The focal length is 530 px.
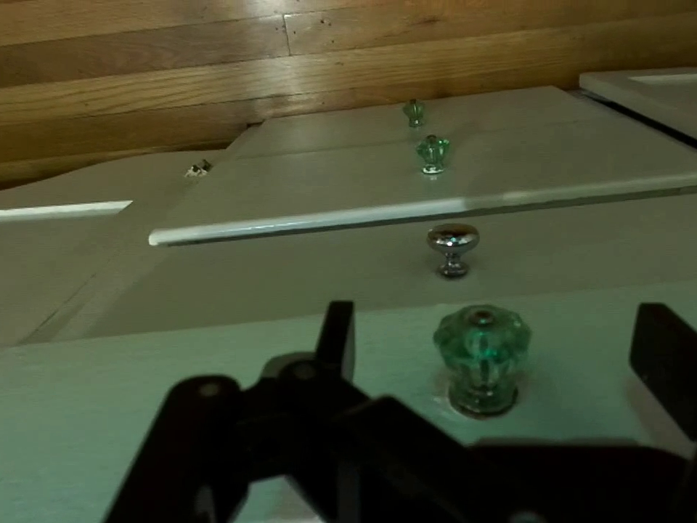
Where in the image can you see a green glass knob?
(481, 355)

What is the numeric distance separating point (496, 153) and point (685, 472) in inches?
18.20

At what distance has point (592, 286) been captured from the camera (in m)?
0.279

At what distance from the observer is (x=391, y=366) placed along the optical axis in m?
0.226

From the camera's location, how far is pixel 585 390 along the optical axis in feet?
0.646

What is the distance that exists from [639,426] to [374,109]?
699 millimetres

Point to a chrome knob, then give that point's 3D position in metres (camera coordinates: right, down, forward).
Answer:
(454, 247), at (0.060, -0.008, 0.299)

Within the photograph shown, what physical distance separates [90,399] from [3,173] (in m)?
0.880

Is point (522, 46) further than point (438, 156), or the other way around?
point (522, 46)

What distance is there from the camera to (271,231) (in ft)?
1.396

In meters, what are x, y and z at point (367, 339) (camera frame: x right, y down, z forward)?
(0.009, 0.036, 0.246)

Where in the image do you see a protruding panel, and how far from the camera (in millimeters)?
[329, 181], 495 millimeters

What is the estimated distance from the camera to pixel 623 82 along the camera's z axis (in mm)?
697

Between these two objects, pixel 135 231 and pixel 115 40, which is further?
pixel 115 40

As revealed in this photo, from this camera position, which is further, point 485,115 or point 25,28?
point 25,28

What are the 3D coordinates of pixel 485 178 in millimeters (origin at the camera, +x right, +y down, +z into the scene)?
(116, -70, 443)

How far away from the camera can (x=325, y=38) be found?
82.3 centimetres

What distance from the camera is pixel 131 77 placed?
873 mm

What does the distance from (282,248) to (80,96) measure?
0.677 meters

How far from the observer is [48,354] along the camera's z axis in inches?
11.56
